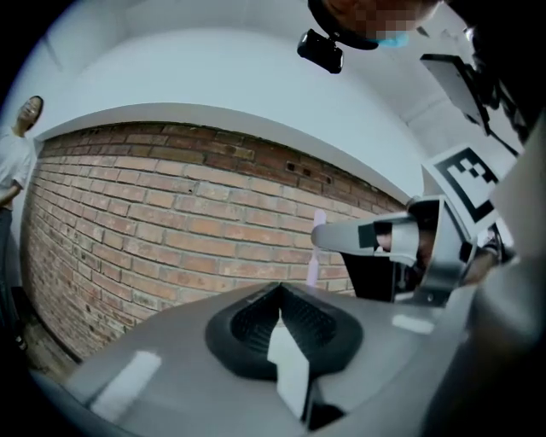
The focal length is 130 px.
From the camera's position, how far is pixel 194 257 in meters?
0.347

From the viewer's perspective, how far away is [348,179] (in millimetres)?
584

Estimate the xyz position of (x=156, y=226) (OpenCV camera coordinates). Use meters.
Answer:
(-0.374, 0.028, 0.323)

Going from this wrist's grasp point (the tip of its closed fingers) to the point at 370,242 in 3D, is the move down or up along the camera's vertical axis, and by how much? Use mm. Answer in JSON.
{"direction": "up", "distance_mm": 33}

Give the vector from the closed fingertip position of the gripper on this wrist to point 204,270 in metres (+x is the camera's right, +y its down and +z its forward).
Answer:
(-0.222, 0.109, 0.239)

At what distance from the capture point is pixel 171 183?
355 mm

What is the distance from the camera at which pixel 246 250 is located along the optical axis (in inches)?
15.63

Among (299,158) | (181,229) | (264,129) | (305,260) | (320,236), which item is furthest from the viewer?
(299,158)

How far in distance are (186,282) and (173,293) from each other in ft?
0.195

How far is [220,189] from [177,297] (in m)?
0.378

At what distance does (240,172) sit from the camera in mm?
430

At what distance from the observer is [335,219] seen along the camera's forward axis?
20.49 inches

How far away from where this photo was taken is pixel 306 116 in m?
0.384

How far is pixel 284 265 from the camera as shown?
16.74 inches

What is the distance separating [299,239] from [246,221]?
0.197 meters

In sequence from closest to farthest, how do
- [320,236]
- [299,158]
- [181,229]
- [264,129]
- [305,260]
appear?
1. [320,236]
2. [181,229]
3. [264,129]
4. [305,260]
5. [299,158]

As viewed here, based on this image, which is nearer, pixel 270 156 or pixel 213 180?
pixel 213 180

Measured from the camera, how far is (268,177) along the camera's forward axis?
45.7 centimetres

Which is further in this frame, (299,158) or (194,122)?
(299,158)

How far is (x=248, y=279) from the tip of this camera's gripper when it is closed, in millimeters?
323

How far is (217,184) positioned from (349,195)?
575 millimetres

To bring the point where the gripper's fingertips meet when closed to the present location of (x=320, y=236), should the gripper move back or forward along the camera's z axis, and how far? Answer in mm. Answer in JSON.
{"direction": "forward", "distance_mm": 23}

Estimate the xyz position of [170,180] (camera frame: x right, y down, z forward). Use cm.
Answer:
(-35.1, -12.6, 35.5)

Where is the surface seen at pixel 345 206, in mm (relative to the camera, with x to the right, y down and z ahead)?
(325, -50, 549)

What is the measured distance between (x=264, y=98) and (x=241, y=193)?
34.3 centimetres

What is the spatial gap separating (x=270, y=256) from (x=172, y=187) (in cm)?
40.2

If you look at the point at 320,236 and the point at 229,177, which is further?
the point at 229,177
